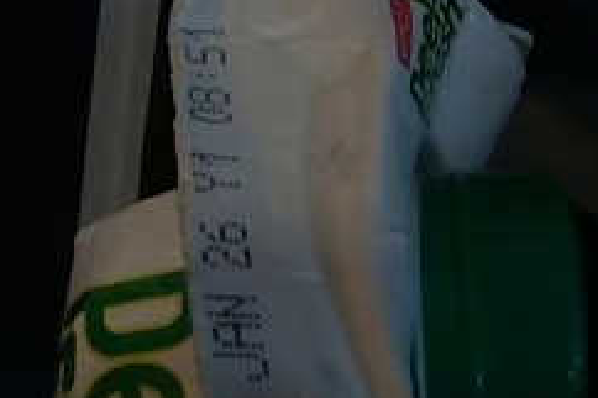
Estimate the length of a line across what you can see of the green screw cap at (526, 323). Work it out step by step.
Physical size ≈ 1.2 cm
Opposite edges: (423, 323), (584, 323)
Size in the image = 584 - 423 = 161 px
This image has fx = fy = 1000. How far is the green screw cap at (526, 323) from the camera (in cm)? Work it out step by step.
Distance from the camera = focal length × physical size / size in the image = 1000 × 1.2 / 161 = 7.5 cm
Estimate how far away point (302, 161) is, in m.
0.076
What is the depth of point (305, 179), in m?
0.075
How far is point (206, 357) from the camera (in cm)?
6.8
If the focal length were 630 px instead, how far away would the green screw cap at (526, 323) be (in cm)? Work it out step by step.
Distance from the camera = focal length × physical size / size in the image = 630 × 1.2 / 161 = 4.7 cm
